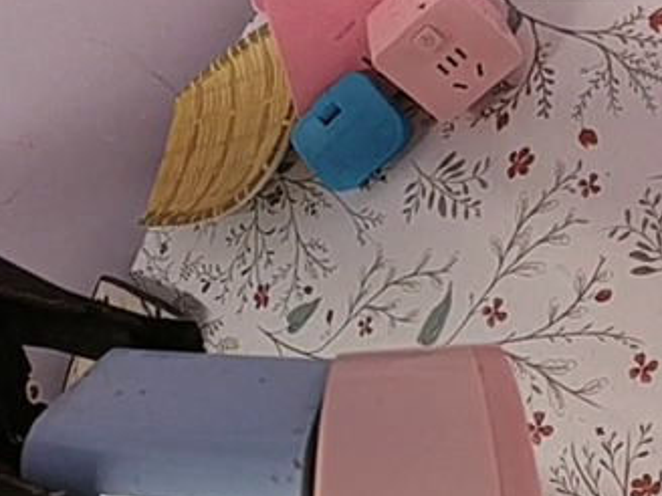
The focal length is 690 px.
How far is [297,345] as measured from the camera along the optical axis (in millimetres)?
423

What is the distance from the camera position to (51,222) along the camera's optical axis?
0.662 m

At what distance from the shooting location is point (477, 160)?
363 millimetres

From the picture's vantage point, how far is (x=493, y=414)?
0.277ft

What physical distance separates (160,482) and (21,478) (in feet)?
0.071

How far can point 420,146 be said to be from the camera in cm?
40.1

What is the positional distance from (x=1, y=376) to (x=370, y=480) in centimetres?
11.2

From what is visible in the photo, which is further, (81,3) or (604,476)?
(81,3)

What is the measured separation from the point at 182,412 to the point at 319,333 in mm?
316

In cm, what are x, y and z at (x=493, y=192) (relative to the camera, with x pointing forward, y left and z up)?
(34.7, -8.3, 2.9)

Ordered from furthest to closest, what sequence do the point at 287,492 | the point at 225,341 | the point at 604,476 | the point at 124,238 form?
the point at 124,238
the point at 225,341
the point at 604,476
the point at 287,492

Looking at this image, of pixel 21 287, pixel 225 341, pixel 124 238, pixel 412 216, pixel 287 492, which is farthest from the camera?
pixel 124 238

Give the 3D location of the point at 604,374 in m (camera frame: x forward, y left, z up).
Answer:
(0.267, -0.113, -0.052)

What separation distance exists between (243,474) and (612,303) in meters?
0.230

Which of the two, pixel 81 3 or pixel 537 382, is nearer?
pixel 537 382

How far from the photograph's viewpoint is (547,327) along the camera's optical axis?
0.296 meters

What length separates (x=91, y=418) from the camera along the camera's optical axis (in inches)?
3.88

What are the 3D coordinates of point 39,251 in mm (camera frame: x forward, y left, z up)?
(662, 297, 3)

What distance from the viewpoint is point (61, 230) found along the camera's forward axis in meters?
0.669

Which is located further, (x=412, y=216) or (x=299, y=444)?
(x=412, y=216)

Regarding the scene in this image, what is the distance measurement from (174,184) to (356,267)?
0.242 m

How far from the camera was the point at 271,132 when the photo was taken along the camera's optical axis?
1.714 ft

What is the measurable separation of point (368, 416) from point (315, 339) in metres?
0.327
